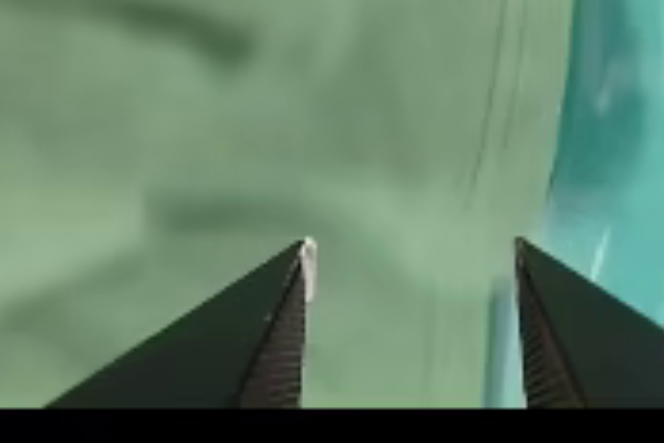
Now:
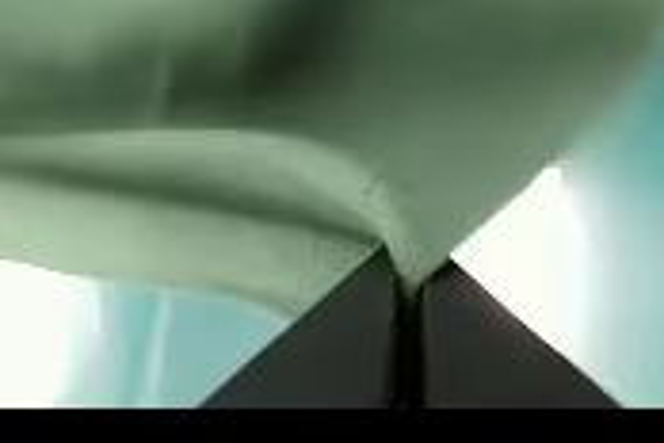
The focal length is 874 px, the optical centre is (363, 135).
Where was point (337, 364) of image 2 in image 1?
on the gripper
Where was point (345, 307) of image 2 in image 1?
on the gripper
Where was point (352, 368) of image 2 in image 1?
on the gripper
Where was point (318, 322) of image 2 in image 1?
on the gripper
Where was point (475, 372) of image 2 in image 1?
on the gripper
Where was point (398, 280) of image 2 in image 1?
on the gripper
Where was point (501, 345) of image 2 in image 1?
on the gripper
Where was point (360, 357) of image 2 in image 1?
on the gripper
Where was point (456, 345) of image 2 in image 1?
on the gripper
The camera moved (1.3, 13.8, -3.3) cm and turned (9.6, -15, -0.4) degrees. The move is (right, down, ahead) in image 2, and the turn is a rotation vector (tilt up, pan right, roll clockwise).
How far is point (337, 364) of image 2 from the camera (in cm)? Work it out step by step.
Same point in image 1: it moves with the camera, so can't triangulate
Depth by eye ≈ 11.4 cm
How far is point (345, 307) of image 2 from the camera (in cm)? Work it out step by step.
Same point in image 1: it moves with the camera, so can't triangulate
Depth by eye ≈ 13.3 cm
